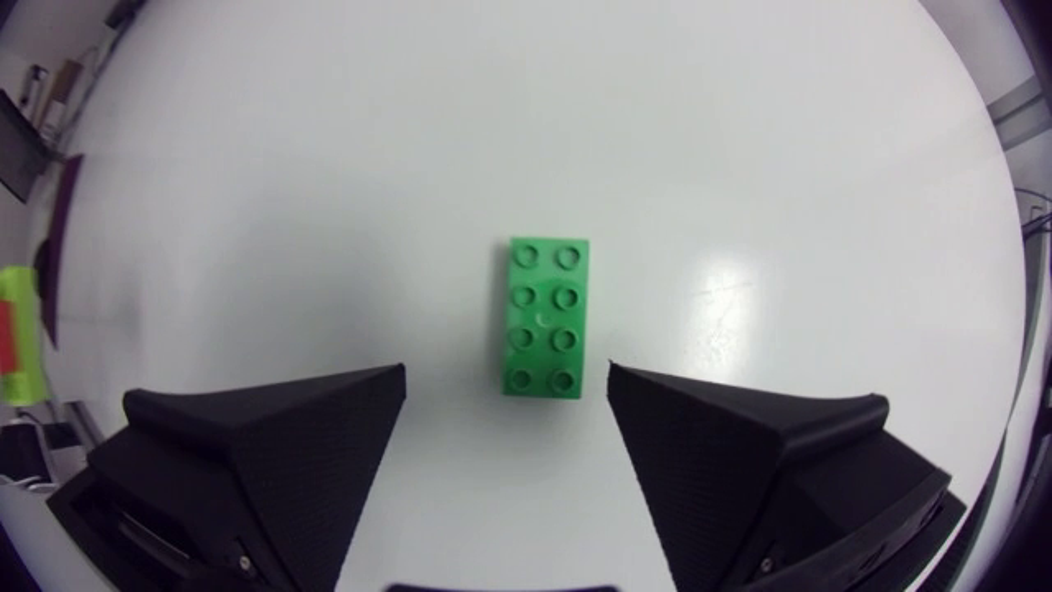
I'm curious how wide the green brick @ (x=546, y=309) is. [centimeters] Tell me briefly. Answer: To fit around the green brick @ (x=546, y=309), the fingers should spread 3.1 cm.
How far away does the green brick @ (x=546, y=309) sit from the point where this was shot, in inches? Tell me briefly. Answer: Along the camera's viewing axis, the green brick @ (x=546, y=309) is 5.8 in out.
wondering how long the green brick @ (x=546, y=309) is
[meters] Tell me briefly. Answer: The actual length of the green brick @ (x=546, y=309) is close to 0.063 m.
